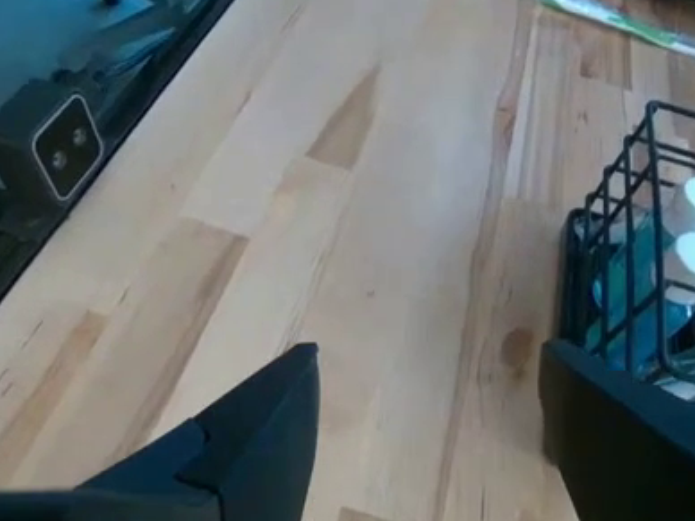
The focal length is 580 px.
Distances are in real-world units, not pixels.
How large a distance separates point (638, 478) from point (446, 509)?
20.1 centimetres

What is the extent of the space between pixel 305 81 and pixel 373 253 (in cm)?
14.9

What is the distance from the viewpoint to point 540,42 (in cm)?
46.9

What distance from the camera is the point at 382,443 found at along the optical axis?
0.268m

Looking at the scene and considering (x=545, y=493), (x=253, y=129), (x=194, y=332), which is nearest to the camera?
(x=545, y=493)

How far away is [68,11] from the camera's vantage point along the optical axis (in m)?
1.721

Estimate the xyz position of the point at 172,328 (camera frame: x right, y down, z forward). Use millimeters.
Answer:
(-84, 33, 288)

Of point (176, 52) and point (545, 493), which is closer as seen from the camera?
point (545, 493)

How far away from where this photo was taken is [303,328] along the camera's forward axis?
0.296m

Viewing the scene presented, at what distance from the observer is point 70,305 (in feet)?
0.949

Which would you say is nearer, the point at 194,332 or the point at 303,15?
the point at 194,332

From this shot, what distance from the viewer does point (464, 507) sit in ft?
0.835

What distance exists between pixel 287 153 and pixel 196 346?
139 millimetres

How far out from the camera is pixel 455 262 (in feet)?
1.087

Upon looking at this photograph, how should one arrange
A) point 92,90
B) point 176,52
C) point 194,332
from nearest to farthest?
point 194,332
point 92,90
point 176,52

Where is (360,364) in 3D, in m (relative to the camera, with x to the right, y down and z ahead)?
(0.007, 0.052, 0.289)

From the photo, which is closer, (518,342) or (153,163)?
(518,342)

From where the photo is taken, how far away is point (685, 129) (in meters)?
0.428

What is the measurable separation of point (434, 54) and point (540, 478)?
1.032 ft

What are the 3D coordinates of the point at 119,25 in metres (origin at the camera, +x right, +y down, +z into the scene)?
(-0.595, -0.615, 1.555)

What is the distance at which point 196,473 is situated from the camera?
6.1 cm

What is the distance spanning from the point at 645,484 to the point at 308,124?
13.33 inches

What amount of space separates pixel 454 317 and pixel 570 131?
0.190 meters
